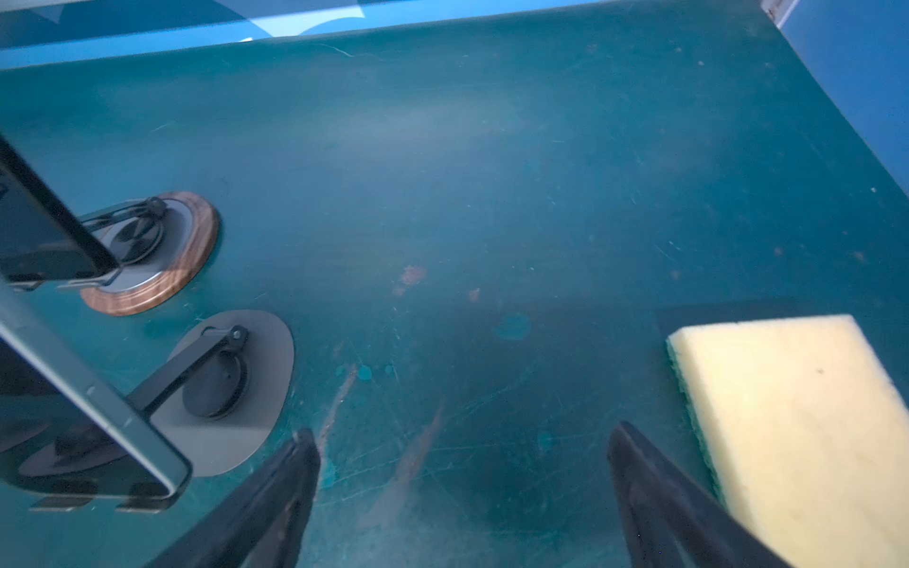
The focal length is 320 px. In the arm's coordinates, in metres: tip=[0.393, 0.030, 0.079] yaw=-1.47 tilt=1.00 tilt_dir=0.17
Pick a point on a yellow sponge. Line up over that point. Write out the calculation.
Yellow sponge: pixel (797, 433)
Where the gripper would land: (468, 448)
Gap right in the picture ≈ 0.129 m
Gap up in the picture ≈ 0.004 m
Picture right, in the arm's axes = (cos(yaw), sin(yaw)) = (cos(-1.47), sin(-1.47)) = (0.101, -0.995)
Picture up, in the arm's axes = (-sin(yaw), cos(yaw)) = (0.995, 0.101)
Move = gap right * picture right + gap up * picture up = 0.129 * (0.101, -0.995) + 0.004 * (0.995, 0.101) = (0.017, -0.128) m
New position = tip + move = (0.393, 0.030) + (0.017, -0.128) = (0.410, -0.098) m
Length of the move = sqrt(0.017^2 + (-0.128)^2) = 0.129 m
Lined up before the move (within 0.02 m)? 0.129 >= 0.02, so no
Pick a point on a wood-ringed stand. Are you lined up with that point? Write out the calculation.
Wood-ringed stand: pixel (166, 276)
Where the gripper would land: (468, 448)
Gap right in the picture ≈ -0.198 m
Gap up in the picture ≈ 0.094 m
Picture right, in the arm's axes = (cos(yaw), sin(yaw)) = (cos(-1.47), sin(-1.47)) = (0.101, -0.995)
Picture up, in the arm's axes = (-sin(yaw), cos(yaw)) = (0.995, 0.101)
Move = gap right * picture right + gap up * picture up = -0.198 * (0.101, -0.995) + 0.094 * (0.995, 0.101) = (0.074, 0.207) m
New position = tip + move = (0.393, 0.030) + (0.074, 0.207) = (0.467, 0.237) m
Length of the move = sqrt(0.074^2 + 0.207^2) = 0.220 m
Lined up (within 0.02 m)? 0.220 >= 0.02, so no
